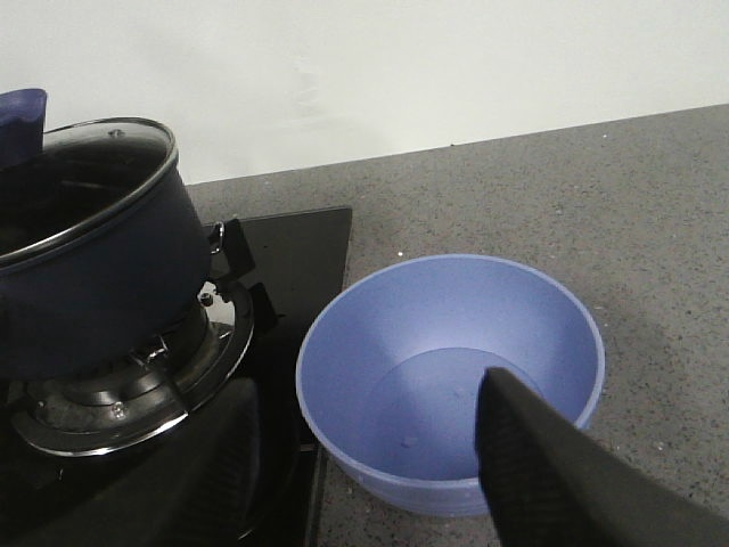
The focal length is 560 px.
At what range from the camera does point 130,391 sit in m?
0.366

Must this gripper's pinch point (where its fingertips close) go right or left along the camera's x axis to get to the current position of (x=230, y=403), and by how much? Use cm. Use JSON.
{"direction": "left", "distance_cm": 2.5}

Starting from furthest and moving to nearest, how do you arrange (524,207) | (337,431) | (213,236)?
(524,207), (213,236), (337,431)

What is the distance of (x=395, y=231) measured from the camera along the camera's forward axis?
0.499m

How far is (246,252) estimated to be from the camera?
1.487 feet

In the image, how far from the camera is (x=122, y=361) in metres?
0.352

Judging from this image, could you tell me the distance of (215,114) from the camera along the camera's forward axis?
0.596 m

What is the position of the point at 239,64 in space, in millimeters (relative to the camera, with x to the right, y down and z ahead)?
(-130, -198, 564)

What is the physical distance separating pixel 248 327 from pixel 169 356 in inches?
2.43

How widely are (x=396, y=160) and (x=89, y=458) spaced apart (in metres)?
0.399

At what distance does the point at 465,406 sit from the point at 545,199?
239 mm

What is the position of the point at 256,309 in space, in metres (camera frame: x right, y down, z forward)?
(-0.089, 0.038, 0.441)

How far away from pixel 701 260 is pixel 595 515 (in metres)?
0.392

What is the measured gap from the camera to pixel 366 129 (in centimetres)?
60.6

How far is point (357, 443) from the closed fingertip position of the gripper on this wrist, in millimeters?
202

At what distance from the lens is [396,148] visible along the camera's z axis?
0.620 metres

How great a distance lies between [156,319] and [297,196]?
0.915 feet

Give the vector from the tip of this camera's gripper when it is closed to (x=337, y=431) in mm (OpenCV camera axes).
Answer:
(-17, 58, 178)

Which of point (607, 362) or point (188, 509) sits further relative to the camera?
point (607, 362)

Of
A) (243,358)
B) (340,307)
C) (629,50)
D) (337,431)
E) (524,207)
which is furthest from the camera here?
(629,50)

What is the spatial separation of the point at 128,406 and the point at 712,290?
15.47 inches

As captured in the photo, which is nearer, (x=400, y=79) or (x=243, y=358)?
(x=243, y=358)

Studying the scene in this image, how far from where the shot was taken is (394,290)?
0.345 meters

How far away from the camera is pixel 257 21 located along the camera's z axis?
1.767 feet

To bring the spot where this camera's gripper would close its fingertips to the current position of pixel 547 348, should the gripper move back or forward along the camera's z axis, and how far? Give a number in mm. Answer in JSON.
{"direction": "forward", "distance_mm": 186}

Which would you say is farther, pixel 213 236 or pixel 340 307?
pixel 213 236

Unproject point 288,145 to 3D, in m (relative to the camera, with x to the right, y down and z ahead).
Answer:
(-0.089, -0.129, 0.617)
